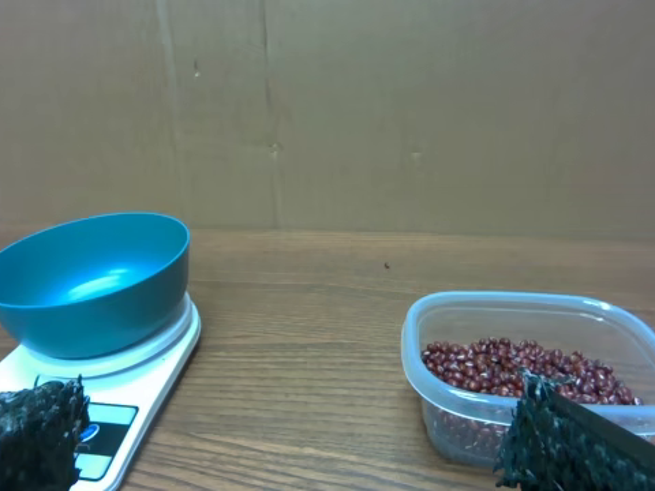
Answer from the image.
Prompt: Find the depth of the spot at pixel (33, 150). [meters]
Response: 0.652 metres

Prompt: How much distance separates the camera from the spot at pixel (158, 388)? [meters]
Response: 0.327 metres

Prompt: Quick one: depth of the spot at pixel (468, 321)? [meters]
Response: 0.342 metres

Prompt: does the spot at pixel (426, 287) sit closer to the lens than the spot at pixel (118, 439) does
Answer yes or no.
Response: No

